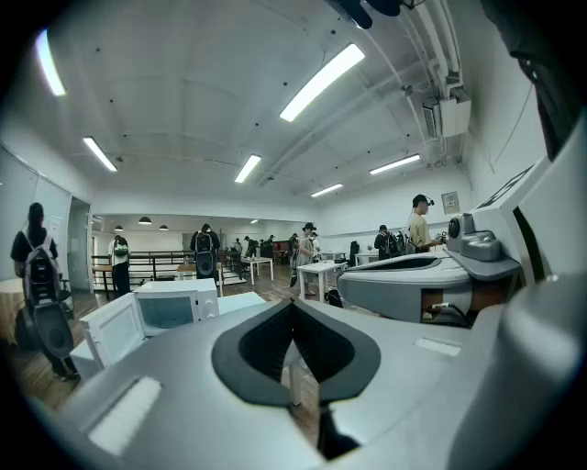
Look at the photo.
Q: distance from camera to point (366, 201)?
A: 15.1 ft.
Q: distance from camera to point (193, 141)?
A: 8.1 ft.
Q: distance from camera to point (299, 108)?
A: 4.4 ft.
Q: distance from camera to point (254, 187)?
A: 15.5 ft.
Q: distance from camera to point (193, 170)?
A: 11.4 ft.
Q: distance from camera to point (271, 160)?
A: 11.6 ft.
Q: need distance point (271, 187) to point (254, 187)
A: 2.3 ft.
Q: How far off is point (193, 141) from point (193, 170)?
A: 4.0 ft.
